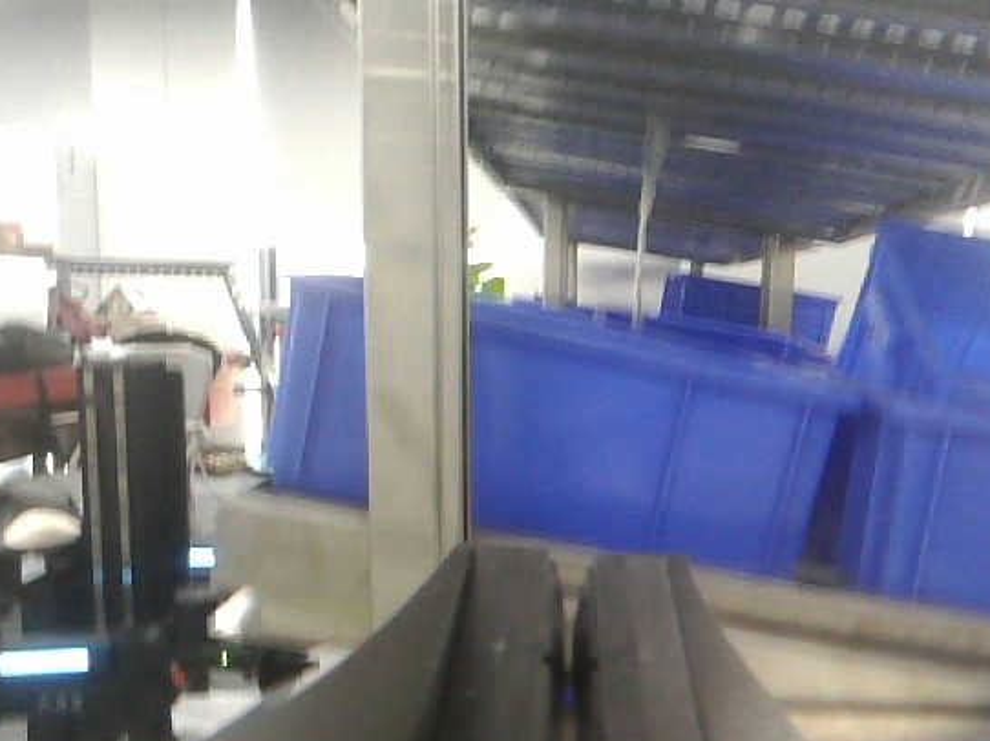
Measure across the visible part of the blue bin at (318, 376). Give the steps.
Real span ≈ 16.6 cm
Edges: (318, 278), (318, 495)
Span in pixels = 495 − 278 = 217 px
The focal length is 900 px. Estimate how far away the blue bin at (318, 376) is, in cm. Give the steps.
Depth = focal length × real span / span in pixels = 900 × 16.6 / 217 = 68.8 cm
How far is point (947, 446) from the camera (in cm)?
66.5
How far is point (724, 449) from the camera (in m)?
0.721
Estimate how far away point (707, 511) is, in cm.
72.5
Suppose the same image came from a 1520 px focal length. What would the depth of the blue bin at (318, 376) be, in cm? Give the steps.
Depth = focal length × real span / span in pixels = 1520 × 16.6 / 217 = 116.3 cm
